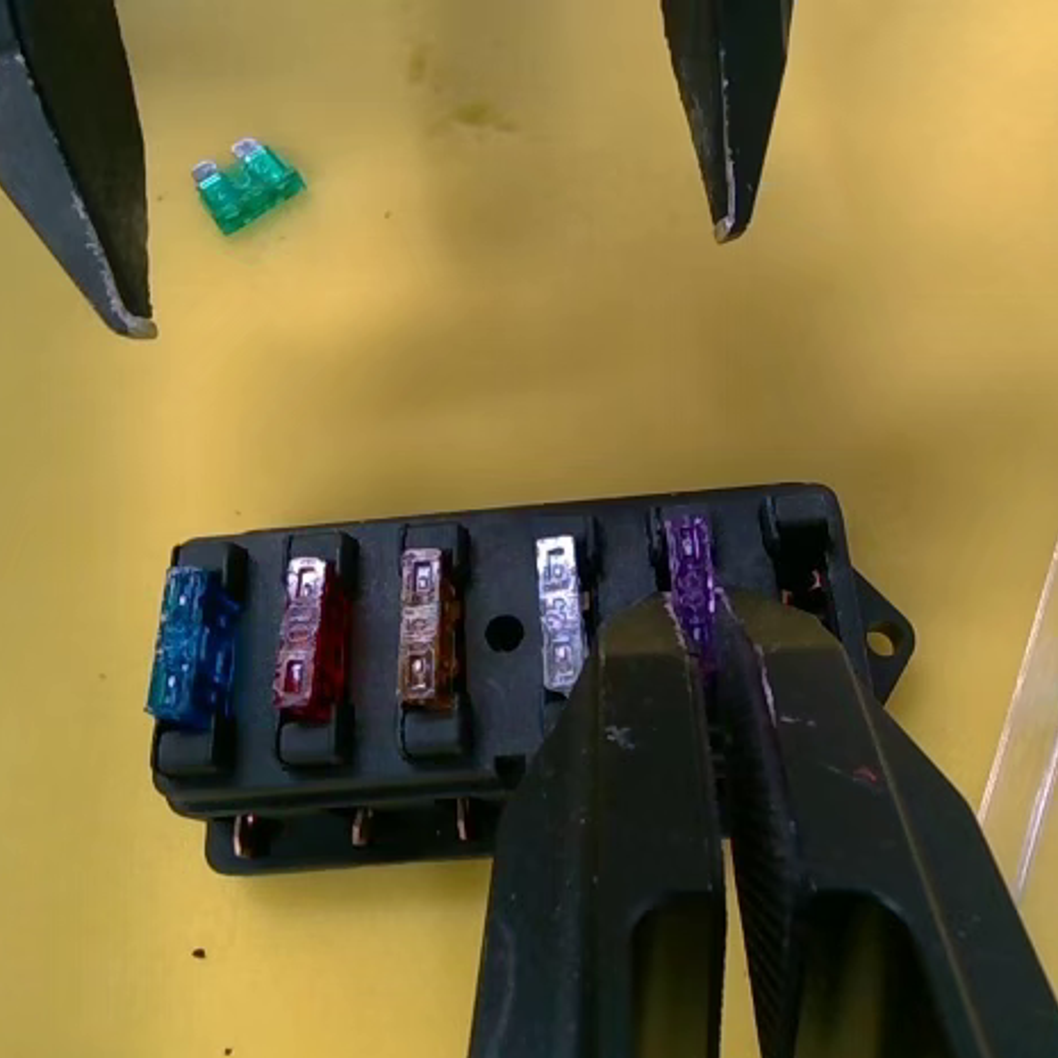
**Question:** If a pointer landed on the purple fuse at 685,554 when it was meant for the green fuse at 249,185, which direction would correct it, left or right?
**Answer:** left

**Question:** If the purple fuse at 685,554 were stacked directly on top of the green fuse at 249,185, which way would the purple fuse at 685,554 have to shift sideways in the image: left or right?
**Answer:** left

